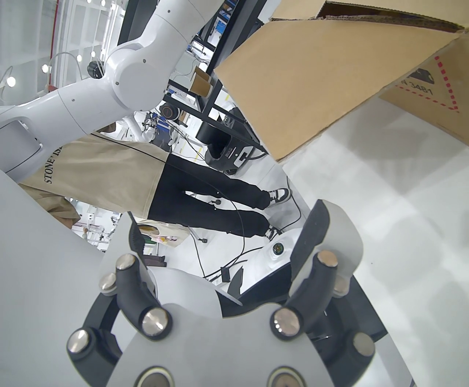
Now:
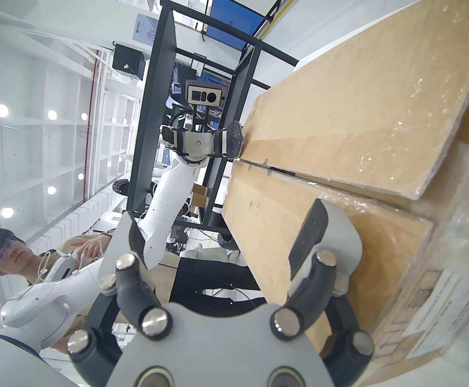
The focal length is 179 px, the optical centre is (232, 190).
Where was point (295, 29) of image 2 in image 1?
out of view
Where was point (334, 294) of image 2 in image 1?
on the gripper
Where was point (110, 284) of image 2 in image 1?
on the gripper
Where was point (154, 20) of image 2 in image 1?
out of view
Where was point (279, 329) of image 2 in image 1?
on the gripper
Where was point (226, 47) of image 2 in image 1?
out of view
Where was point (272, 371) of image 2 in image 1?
on the gripper
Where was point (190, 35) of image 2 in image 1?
out of view
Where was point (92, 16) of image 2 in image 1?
out of view
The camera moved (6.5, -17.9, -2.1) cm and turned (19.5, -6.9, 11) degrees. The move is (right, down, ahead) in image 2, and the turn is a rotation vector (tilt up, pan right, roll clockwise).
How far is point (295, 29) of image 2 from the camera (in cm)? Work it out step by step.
Match in image 1: out of view, so can't triangulate
Depth by eye ≈ 183.1 cm
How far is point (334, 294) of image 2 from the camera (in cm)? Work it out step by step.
Match in image 1: it moves with the camera, so can't triangulate
Depth by eye ≈ 7.4 cm
